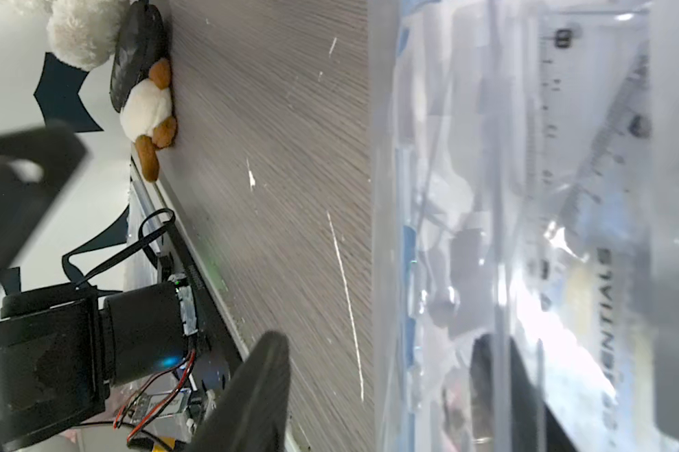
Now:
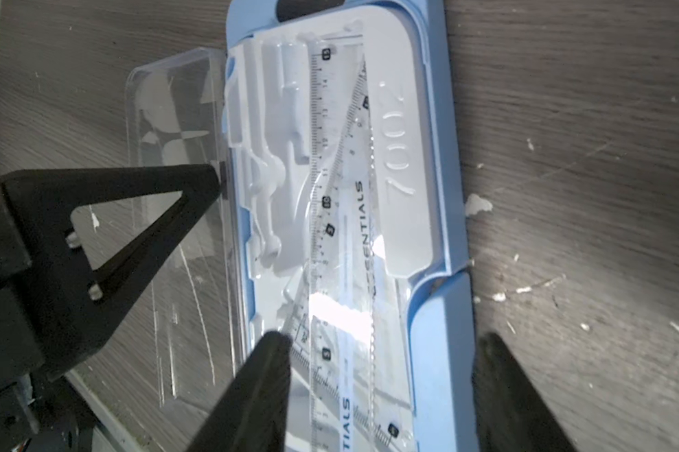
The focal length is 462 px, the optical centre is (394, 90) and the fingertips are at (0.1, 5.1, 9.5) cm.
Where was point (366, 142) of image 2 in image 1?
[629, 190]
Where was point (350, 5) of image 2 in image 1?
out of view
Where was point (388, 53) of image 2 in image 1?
out of view
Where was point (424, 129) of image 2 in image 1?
out of view
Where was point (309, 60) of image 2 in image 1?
[538, 45]
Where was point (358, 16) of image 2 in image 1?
out of view
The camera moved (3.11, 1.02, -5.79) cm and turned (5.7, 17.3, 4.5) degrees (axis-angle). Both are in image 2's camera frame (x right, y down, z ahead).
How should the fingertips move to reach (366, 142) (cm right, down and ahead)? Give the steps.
Same point in image 1: (629, 190)
Lens distortion: small
Corrected for the turn = (629, 190) rotated by (-5.7, -17.3, -4.5) degrees = (484, 215)
Disparity in x = 484 - 366 = 118 px
Pixels from centre = 484 - 394 = 90 px
Depth = (focal length × move right - pixels from centre × move ahead) / disparity = (462 × 3.11 - 90 × (-5.79)) / 118 = (1436.82 - (-521.1)) / 118 = 1957.92 / 118 = 16.6 cm
Right of the camera ≈ -1.0 cm
Down from the camera ≈ 1.7 cm
From the fingertips = (right, down, depth) - fingertips = (-1.0, 1.7, 16.6) - (0.1, 5.1, 9.5) = (-1.1, -3.4, 7.1) cm
Between the fingers? no
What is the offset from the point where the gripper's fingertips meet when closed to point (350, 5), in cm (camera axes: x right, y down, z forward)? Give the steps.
Same point in image 1: out of view, so can't triangulate
Depth by eye ≈ 16.4 cm
Right of the camera ≈ -1.6 cm
Down from the camera ≈ -2.8 cm
From the fingertips = (right, down, depth) - fingertips = (-1.6, -2.8, 16.4) - (0.1, 5.1, 9.5) = (-1.7, -7.9, 6.9) cm
Between the fingers? no
